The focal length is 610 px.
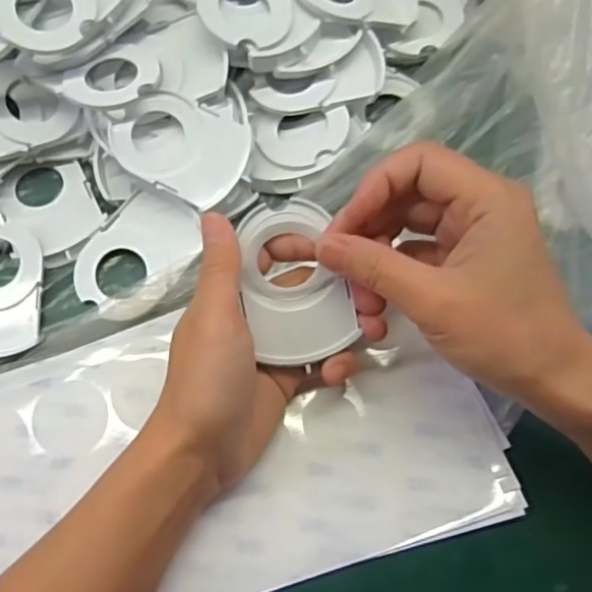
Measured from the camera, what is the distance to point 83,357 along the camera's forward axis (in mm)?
321

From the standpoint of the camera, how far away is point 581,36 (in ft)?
1.04

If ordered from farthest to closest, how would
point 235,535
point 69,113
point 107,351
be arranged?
point 69,113, point 107,351, point 235,535

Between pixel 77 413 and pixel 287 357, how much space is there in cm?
11.6

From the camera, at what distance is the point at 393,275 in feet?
0.87

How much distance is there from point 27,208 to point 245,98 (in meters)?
0.14

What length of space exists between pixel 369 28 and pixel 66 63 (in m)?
0.18

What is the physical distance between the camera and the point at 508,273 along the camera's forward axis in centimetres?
24.9

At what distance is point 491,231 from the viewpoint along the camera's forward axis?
25.4 cm

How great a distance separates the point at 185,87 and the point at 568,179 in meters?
0.21

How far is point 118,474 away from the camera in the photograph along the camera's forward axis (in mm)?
258

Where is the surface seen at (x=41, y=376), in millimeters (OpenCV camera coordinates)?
(-137, 43, 316)

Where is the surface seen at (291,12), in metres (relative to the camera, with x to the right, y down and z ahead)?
(-0.004, -0.160, 0.365)

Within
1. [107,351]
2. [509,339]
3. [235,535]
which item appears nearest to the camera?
[509,339]

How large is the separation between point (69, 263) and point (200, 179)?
8.9cm

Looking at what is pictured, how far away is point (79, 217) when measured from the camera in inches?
13.81

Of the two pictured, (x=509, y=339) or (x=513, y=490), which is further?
(x=513, y=490)

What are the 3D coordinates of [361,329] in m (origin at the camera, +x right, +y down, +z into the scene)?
(0.031, 0.016, 0.298)

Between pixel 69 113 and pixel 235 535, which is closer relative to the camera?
pixel 235 535

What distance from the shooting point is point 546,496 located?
30.8 centimetres

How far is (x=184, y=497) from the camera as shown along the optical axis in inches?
10.40

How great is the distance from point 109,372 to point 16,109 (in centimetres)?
16.7

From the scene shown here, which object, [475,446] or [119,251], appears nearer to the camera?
[475,446]
